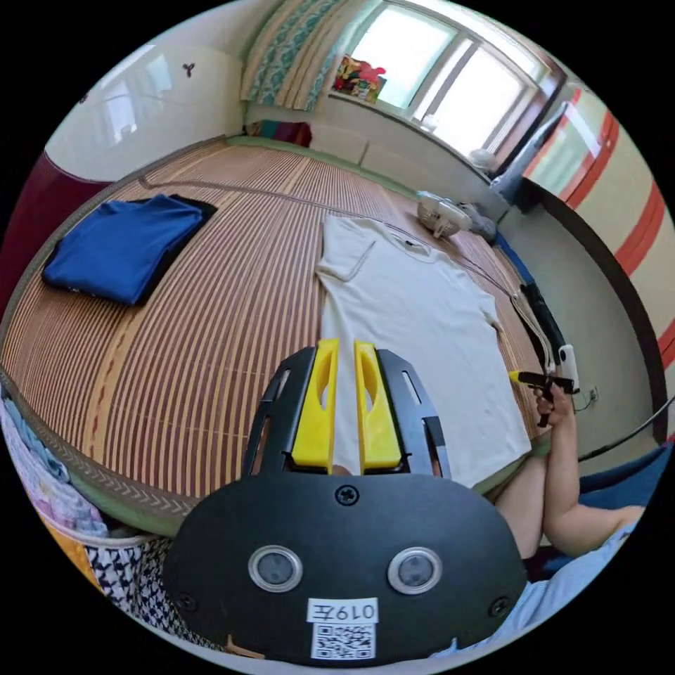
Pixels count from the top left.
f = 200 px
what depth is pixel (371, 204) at Estimated at 939 millimeters.
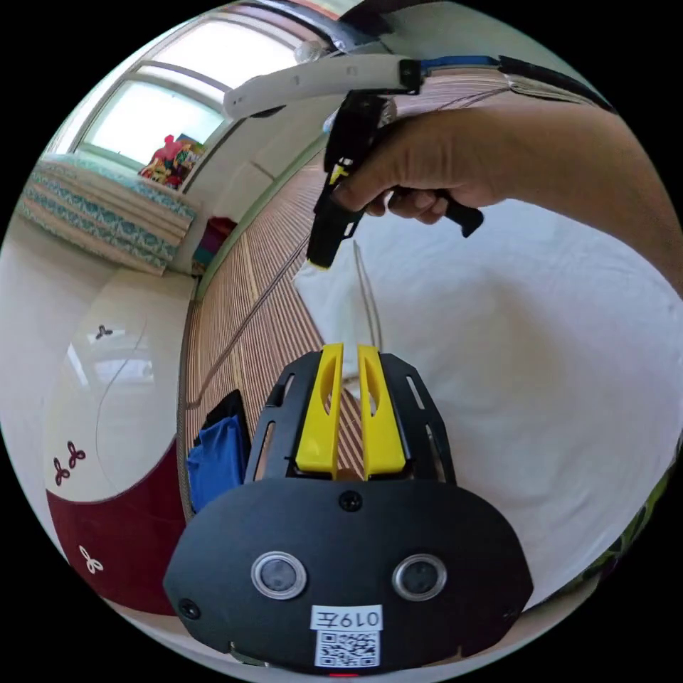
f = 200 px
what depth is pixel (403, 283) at Estimated at 318 millimeters.
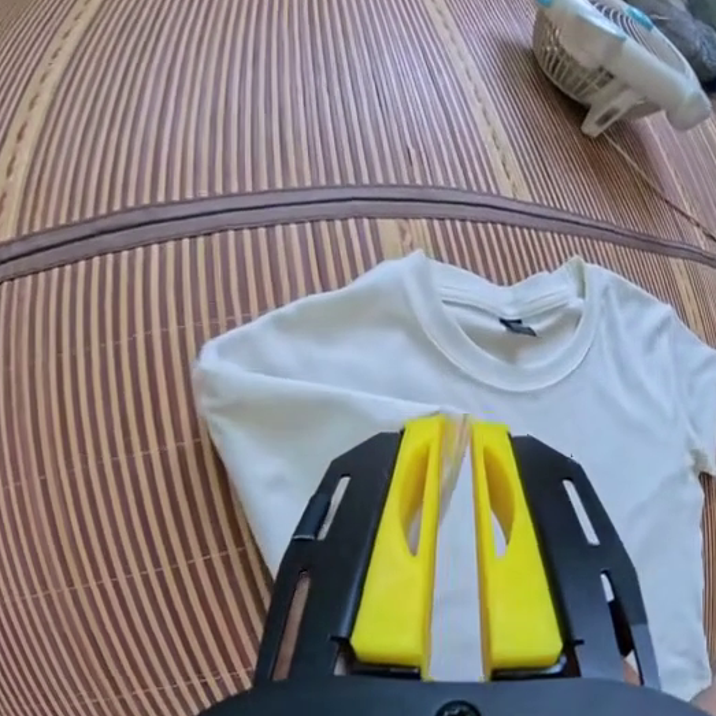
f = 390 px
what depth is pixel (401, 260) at Estimated at 383 millimeters.
